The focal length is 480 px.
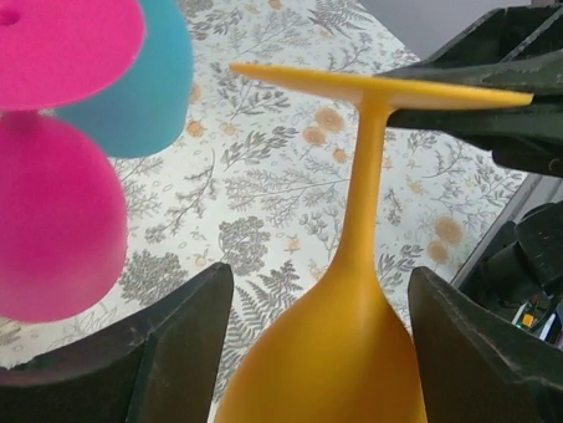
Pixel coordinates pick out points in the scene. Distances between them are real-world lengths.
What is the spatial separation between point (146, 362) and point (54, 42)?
0.105 metres

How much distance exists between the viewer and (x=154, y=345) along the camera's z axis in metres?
0.087

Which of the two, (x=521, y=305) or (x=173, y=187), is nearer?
(x=173, y=187)

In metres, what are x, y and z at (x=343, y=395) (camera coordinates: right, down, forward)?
(0.016, 0.046, 0.120)

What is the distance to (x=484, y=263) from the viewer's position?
1.810 ft

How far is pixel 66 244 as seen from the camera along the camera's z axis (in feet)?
0.702

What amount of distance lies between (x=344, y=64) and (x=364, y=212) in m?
0.593

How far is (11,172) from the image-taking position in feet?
0.623

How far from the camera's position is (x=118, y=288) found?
0.422 meters

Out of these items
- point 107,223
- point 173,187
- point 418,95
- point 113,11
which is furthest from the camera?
point 173,187

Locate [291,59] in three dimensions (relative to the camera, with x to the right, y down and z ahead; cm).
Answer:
(1.4, -20.2, 64.5)

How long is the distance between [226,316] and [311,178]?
0.417 m

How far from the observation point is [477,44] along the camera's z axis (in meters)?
0.158

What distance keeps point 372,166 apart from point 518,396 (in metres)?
0.073

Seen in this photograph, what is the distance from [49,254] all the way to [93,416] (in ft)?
0.542

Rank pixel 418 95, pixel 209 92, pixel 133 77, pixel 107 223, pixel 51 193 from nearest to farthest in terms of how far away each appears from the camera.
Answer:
pixel 418 95 → pixel 51 193 → pixel 107 223 → pixel 133 77 → pixel 209 92

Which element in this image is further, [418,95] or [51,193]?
[51,193]

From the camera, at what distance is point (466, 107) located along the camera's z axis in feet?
0.404

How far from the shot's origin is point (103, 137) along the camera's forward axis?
30.7cm

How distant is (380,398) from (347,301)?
2.6 centimetres

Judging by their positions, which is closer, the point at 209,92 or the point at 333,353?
the point at 333,353

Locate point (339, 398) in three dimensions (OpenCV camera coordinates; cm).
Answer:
(1.5, 4.7, 12.0)

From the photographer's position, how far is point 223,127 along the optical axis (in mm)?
548
